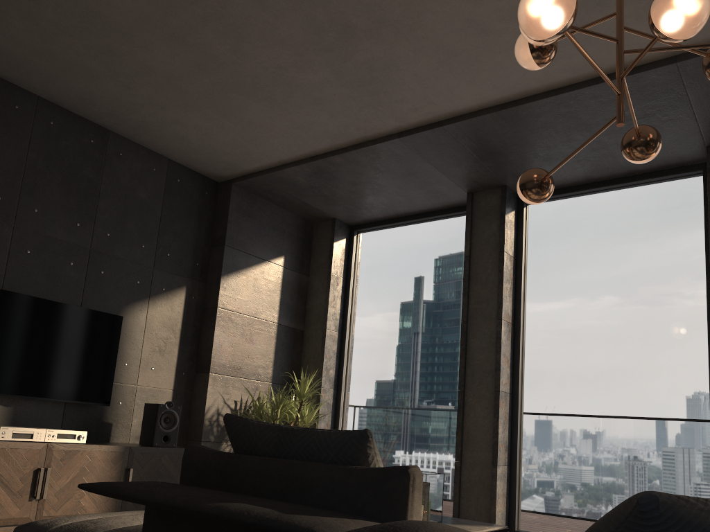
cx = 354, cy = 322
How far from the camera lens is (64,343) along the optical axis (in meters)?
4.53

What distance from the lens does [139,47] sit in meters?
3.87

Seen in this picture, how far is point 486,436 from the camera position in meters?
5.06

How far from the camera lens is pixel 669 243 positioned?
475 centimetres

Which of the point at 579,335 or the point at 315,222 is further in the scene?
the point at 315,222

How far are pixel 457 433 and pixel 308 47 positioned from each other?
3.21m

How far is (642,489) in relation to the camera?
14.9 ft

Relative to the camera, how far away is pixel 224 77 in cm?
413

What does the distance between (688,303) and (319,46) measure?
324 cm

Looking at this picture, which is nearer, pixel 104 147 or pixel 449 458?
pixel 104 147

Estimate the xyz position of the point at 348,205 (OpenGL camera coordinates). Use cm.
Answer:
(-7, 117, -612)

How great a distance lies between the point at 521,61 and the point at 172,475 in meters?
3.74

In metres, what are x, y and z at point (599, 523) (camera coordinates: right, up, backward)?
(0.42, -0.35, -1.06)

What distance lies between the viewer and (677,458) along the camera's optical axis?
443cm

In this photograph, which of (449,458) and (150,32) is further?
(449,458)

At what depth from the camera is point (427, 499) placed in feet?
10.4

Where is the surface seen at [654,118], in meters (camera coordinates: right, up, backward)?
(2.02, 1.38, -4.13)

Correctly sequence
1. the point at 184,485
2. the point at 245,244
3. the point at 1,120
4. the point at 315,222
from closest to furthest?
the point at 184,485 < the point at 1,120 < the point at 245,244 < the point at 315,222

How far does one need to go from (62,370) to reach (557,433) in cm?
387

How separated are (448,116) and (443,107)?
128 millimetres

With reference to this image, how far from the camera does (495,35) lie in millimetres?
3502

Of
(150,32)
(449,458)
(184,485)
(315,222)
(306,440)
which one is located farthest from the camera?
(315,222)

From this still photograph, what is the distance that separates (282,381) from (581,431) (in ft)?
9.44
